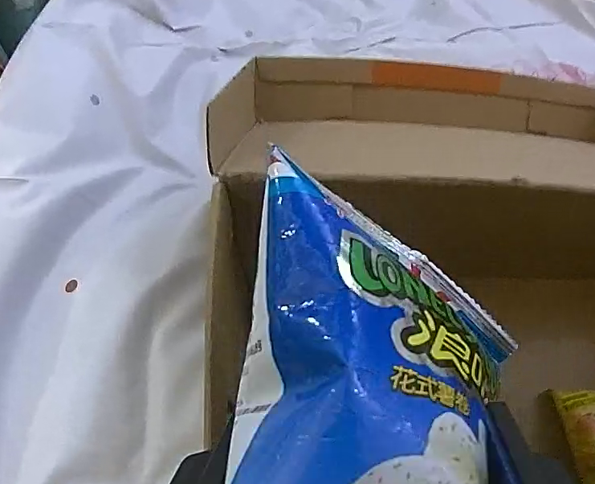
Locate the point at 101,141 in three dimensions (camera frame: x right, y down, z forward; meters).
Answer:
(-0.167, -0.086, 0.391)

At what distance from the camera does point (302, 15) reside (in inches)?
25.15

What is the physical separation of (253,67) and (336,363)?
30.5 cm

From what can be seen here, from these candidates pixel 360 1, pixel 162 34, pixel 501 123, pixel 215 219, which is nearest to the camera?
pixel 215 219

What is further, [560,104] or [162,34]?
[162,34]

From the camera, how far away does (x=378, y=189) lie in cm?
19.9

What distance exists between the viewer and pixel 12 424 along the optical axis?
264 millimetres

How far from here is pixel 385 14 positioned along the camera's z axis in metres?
0.663

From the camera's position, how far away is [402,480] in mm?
70

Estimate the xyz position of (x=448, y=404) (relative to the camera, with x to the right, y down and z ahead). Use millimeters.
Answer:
(27, 30, 84)

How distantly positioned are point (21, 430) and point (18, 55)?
1.022 ft

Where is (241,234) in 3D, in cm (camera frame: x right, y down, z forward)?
(-2.5, -0.4, 21.8)

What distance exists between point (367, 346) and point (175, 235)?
291 mm

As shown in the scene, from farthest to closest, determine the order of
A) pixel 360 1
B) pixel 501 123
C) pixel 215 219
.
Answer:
pixel 360 1 → pixel 501 123 → pixel 215 219

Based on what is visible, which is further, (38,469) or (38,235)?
(38,235)

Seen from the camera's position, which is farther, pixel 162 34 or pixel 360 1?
pixel 360 1

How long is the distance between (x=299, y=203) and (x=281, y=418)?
0.143ft

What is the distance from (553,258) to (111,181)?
1.079 ft

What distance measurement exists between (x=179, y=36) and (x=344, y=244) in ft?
1.621

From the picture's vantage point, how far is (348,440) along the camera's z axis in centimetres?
7.2

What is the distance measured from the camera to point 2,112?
0.352m

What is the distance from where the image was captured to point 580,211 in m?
0.207

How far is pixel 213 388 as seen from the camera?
16.0 cm
